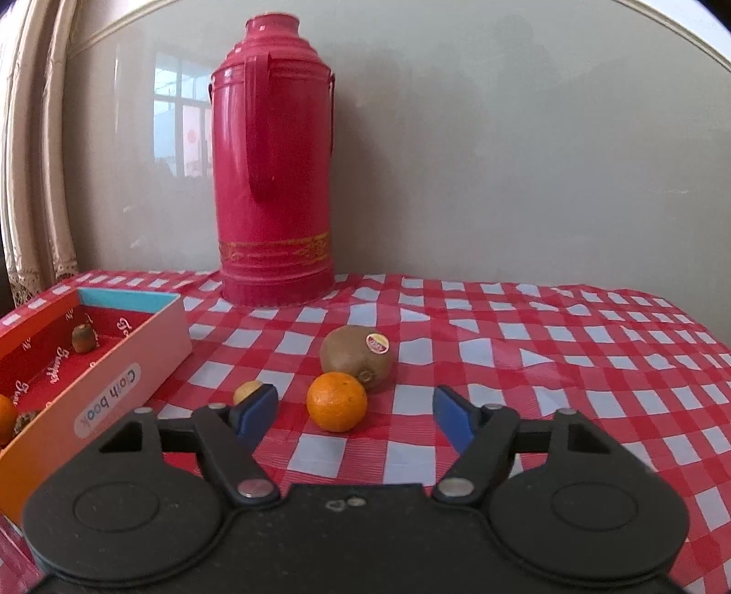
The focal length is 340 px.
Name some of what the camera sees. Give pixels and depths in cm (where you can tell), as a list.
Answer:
- checked tablecloth (548, 357): 28.2 cm
- pink flask (274, 182): 32.0 cm
- kiwi (356, 357): 23.0 cm
- small orange (336, 401): 19.6 cm
- little yellowish fruit (247, 392)

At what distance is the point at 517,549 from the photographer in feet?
0.127

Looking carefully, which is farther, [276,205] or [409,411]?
[276,205]

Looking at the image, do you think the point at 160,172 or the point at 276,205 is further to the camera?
the point at 160,172

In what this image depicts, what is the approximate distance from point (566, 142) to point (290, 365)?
0.471 metres

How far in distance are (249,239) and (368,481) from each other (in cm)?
27.8

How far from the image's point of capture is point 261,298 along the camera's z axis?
1.225 feet

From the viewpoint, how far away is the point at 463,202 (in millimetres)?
444

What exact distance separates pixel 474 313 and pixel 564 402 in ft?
0.535

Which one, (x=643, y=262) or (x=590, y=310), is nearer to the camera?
(x=590, y=310)

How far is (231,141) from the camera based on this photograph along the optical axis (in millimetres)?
306

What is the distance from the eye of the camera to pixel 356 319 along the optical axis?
1.153 feet

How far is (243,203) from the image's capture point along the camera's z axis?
33.3 cm

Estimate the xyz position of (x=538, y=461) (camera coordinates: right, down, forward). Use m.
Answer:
(0.102, 0.086, 0.161)

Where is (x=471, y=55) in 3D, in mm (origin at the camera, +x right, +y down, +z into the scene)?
(155, -354, 355)

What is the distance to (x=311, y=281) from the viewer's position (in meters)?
0.391

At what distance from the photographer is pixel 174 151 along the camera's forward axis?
46.5 centimetres

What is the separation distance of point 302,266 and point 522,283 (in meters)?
0.328
